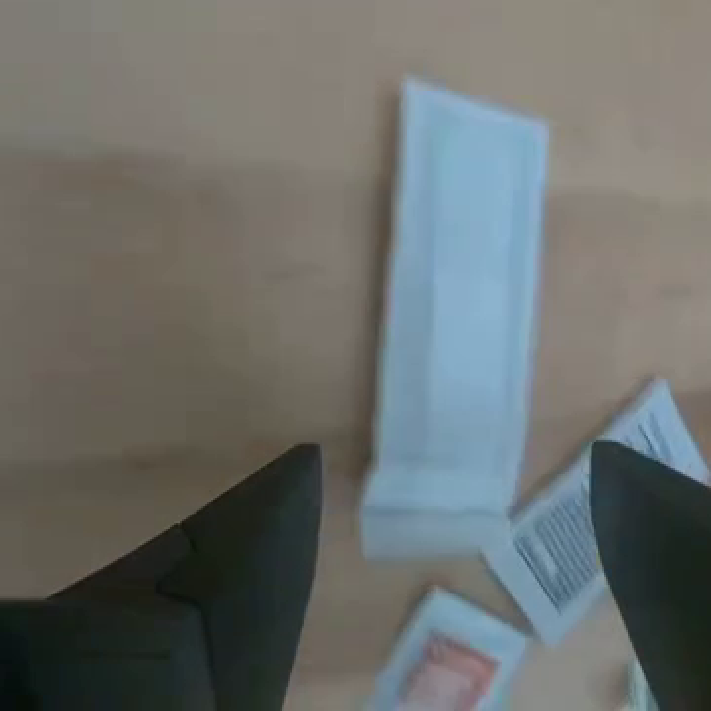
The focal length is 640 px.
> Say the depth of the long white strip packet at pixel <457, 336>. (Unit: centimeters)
roughly 12.3 cm
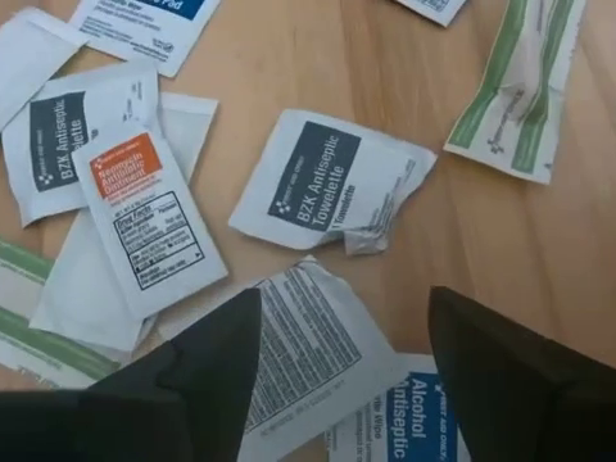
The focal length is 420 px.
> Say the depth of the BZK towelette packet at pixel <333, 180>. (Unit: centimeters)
roughly 13.4 cm
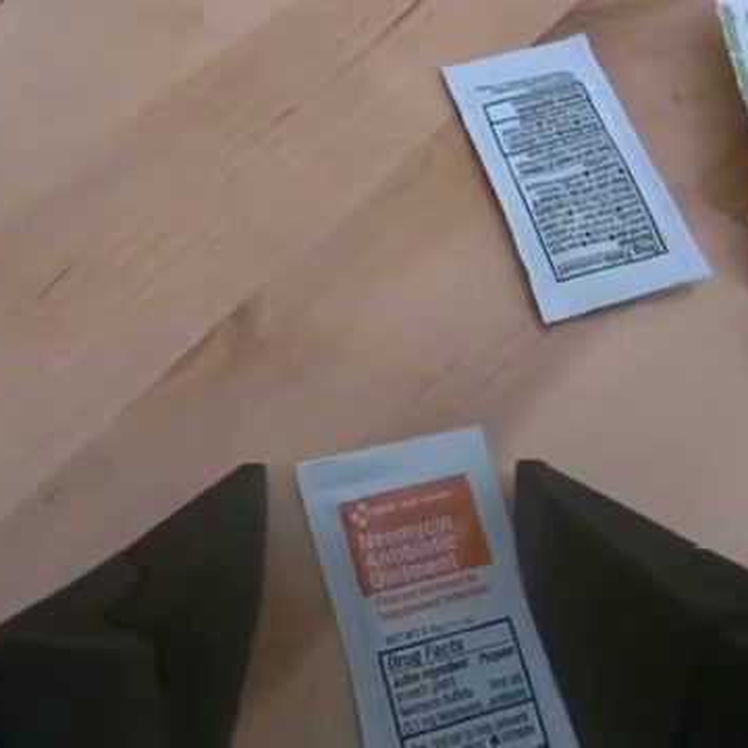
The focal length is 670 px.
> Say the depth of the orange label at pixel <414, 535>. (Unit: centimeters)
roughly 10.9 cm
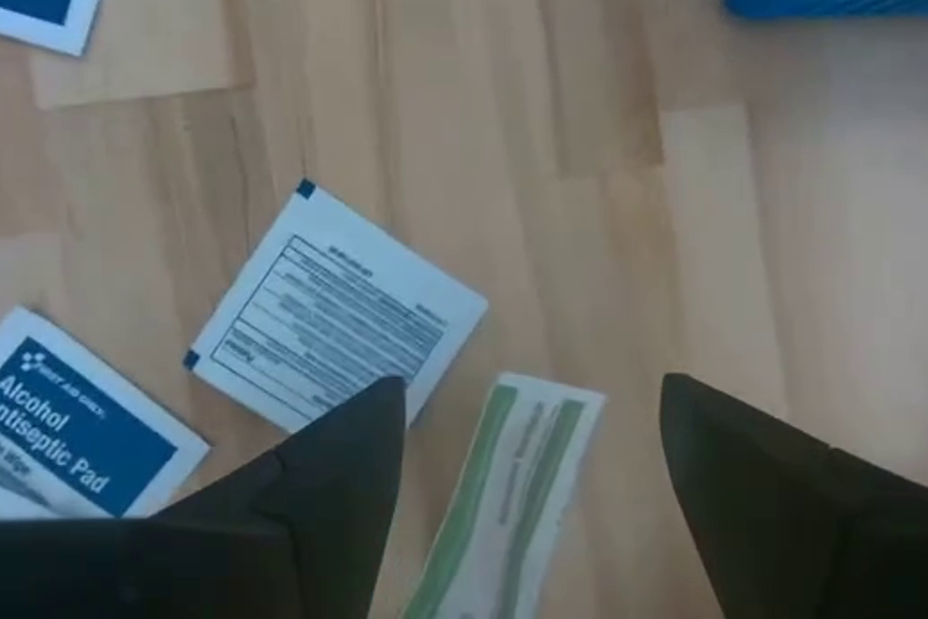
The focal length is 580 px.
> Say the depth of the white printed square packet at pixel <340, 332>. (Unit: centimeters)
roughly 13.1 cm
